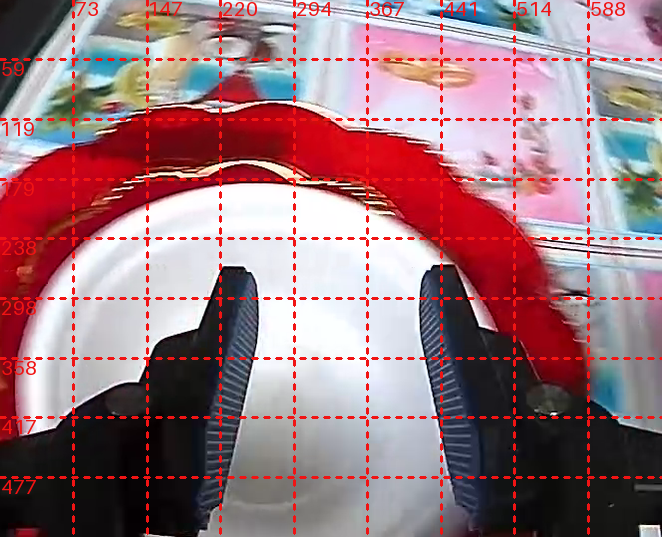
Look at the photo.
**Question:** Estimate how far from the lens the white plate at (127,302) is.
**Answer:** approximately 18.4 centimetres

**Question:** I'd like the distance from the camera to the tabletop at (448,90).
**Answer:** approximately 31.8 centimetres

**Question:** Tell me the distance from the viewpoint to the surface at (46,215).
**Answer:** approximately 20.1 centimetres

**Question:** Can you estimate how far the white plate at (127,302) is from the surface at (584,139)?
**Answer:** approximately 24.9 centimetres

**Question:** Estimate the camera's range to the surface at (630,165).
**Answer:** approximately 30.3 centimetres

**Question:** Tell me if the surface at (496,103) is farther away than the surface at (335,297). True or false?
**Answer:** true

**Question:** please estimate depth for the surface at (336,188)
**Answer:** approximately 23.0 centimetres

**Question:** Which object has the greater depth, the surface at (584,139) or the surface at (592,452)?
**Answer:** the surface at (584,139)

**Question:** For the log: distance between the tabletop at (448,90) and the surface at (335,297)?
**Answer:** approximately 17.7 centimetres

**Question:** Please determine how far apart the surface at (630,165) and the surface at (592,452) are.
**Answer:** approximately 27.4 centimetres

